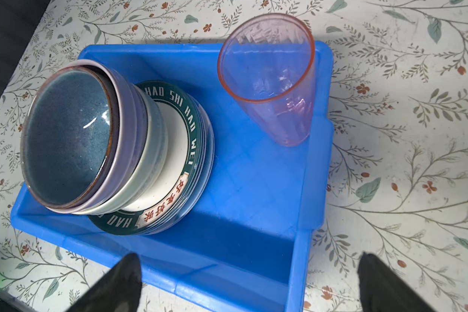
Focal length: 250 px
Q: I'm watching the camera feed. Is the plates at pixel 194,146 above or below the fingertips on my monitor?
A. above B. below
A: A
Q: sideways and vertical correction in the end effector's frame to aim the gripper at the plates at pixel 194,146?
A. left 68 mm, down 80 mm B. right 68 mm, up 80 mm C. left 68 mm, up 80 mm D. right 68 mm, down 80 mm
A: A
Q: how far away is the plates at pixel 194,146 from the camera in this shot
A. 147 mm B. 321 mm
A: B
